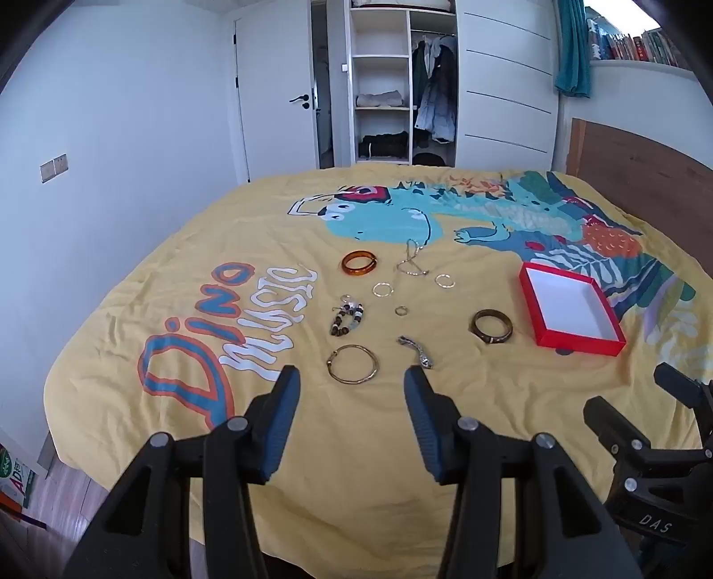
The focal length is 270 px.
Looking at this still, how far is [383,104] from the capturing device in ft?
4.671

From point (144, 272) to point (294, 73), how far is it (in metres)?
1.781

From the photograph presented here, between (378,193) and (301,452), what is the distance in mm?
877

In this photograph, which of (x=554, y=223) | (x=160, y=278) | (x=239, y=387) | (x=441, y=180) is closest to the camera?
(x=239, y=387)

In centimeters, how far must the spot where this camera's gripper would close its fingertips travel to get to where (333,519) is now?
20.6

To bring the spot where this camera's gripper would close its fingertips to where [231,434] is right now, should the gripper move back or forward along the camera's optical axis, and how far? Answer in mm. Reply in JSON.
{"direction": "back", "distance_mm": 61}

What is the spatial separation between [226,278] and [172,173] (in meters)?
1.535

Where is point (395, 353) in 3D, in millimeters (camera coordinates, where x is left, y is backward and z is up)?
(-61, -390, -78)

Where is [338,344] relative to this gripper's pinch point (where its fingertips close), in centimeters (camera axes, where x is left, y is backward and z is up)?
(2.1, -27.6, -3.1)

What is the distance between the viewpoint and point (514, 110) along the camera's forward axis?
1.197 m

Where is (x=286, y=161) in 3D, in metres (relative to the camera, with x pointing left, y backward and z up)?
(0.535, -1.956, 1.117)

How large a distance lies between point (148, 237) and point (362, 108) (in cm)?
156.7

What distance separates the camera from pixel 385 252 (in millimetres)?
603

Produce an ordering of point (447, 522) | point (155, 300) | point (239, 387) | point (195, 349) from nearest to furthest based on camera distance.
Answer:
1. point (447, 522)
2. point (239, 387)
3. point (195, 349)
4. point (155, 300)

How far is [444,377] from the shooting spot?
1.148ft

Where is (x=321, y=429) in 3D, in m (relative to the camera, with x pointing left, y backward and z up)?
(0.036, -0.293, -0.150)

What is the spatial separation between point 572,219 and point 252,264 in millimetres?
1070

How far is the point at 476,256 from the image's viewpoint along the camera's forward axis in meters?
0.584

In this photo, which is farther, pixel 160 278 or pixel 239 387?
pixel 160 278

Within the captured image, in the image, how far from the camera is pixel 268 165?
2066 mm

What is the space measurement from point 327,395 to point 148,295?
0.504 m

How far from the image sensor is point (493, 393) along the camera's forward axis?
32.2 centimetres

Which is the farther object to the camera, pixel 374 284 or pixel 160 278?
pixel 160 278

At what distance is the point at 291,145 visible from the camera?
184.0 cm

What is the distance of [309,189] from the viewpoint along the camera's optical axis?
103.6 centimetres

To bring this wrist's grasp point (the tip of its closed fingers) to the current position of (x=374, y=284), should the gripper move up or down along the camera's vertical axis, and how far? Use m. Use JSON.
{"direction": "up", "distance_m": 0.065}

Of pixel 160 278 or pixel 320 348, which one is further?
pixel 160 278
